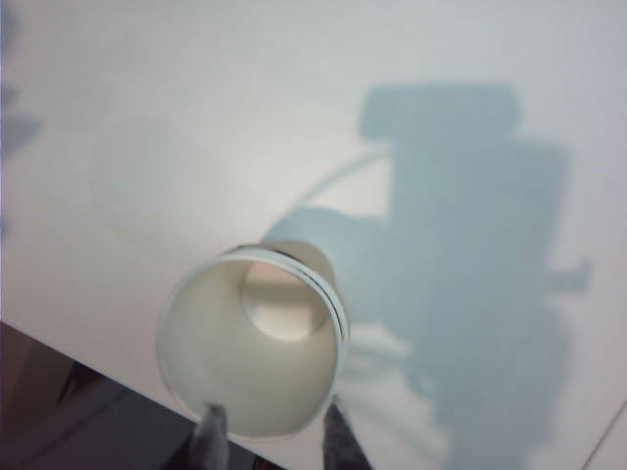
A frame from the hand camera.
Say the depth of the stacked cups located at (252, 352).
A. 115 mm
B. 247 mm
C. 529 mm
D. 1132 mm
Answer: B
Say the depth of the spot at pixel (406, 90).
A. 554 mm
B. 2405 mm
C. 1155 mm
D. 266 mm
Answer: D
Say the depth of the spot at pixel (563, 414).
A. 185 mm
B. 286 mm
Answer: B
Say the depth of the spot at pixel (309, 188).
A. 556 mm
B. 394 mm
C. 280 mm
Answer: C
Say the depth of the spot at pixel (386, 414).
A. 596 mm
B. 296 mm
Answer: B
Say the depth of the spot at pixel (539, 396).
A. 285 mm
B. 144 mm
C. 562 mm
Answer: A
